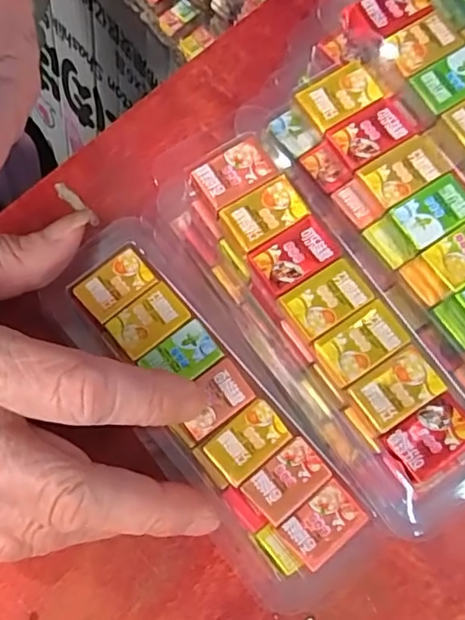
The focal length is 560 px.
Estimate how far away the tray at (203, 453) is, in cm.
19.1
